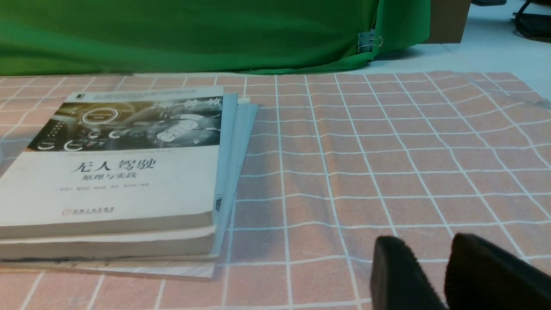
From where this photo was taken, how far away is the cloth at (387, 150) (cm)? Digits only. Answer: 43.2
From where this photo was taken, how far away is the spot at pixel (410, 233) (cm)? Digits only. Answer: 32.5
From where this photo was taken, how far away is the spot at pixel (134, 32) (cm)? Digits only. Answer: 58.5
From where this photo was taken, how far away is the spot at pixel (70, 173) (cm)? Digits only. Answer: 31.7
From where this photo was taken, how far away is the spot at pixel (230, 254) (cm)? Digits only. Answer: 30.4
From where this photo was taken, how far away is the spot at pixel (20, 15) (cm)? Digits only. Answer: 56.4
